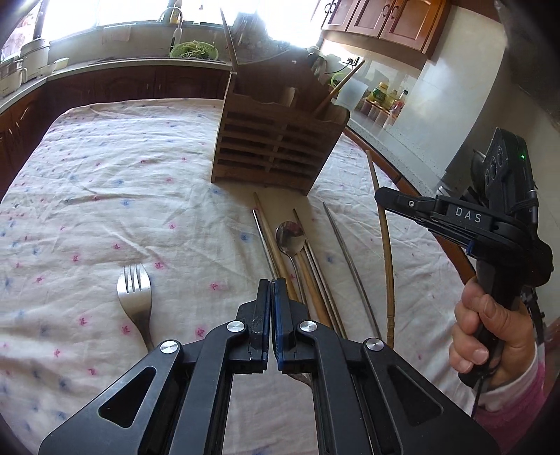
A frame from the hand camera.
depth reading for the spot at x=151, y=155	0.261 m
nearest to cam (the spot at x=349, y=62|the spot at x=331, y=289)	The spot at x=331, y=289
measured depth of the spot at x=267, y=293	0.103 m
sensor-to-spot at x=162, y=320 distance	0.137 m
